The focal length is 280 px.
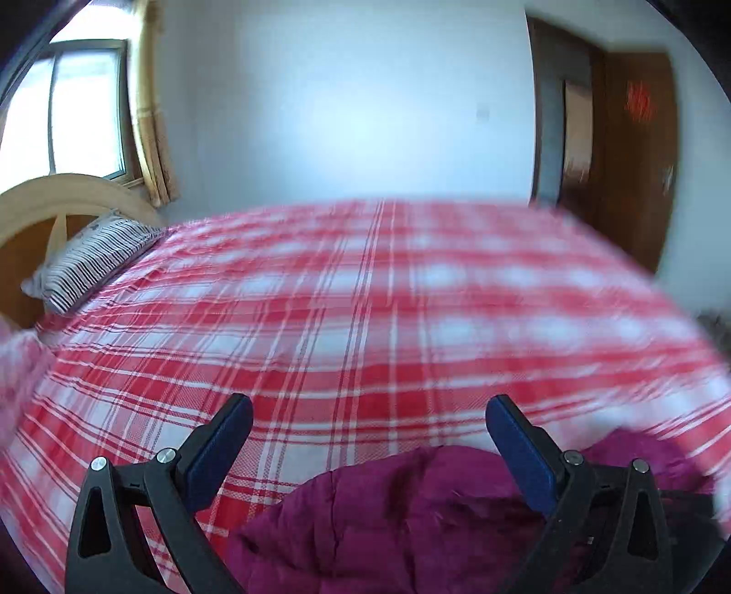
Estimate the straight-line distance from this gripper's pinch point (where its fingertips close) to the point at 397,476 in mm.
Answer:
99

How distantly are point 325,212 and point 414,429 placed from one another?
744mm

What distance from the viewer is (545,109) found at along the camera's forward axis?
213.4 centimetres

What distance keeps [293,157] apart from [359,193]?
1.559ft

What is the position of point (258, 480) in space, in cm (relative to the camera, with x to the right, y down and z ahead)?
(-9.3, 14.5, 19.5)

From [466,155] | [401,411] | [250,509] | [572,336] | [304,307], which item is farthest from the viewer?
[466,155]

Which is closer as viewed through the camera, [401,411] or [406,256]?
[401,411]

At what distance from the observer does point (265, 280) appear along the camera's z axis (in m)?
0.480

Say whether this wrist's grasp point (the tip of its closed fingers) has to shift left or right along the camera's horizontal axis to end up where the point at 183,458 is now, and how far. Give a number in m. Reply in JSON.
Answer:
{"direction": "left", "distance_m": 0.055}

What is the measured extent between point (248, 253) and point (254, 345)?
0.332 metres

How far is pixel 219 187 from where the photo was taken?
4.974 ft

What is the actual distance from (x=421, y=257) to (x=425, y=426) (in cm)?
34.3

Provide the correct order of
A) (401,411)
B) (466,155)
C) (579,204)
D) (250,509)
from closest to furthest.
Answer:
(250,509) → (401,411) → (466,155) → (579,204)

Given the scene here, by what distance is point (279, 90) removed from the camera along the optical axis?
1231 mm

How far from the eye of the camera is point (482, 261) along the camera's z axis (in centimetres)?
48.4

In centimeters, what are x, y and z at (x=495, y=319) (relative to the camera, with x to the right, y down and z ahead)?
(16.9, 1.1, 34.4)

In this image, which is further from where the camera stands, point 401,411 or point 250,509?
point 401,411

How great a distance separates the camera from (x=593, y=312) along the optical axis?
33.3 centimetres

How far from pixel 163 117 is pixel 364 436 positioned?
6.426 feet

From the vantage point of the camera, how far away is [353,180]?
5.232ft

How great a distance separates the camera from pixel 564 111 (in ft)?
6.925

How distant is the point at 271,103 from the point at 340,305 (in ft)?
5.297

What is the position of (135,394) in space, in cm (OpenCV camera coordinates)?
(-30.5, 10.9, 26.1)

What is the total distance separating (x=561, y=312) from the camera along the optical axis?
1.122 feet

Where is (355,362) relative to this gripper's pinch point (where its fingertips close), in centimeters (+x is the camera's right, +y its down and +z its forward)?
(-1.3, 2.1, 17.4)

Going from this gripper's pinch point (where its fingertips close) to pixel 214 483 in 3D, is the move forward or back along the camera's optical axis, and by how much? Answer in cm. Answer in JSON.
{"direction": "back", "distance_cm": 6.2}
